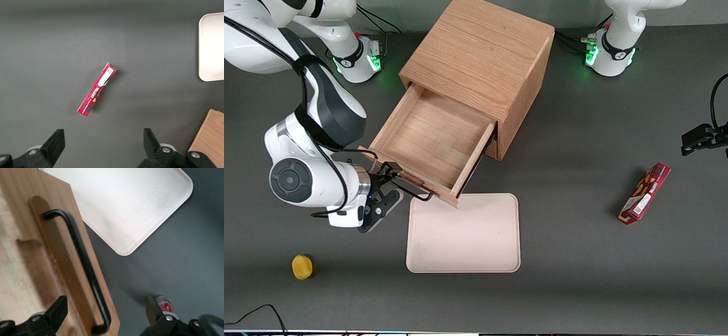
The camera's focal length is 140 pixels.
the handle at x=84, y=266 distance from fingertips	44 mm
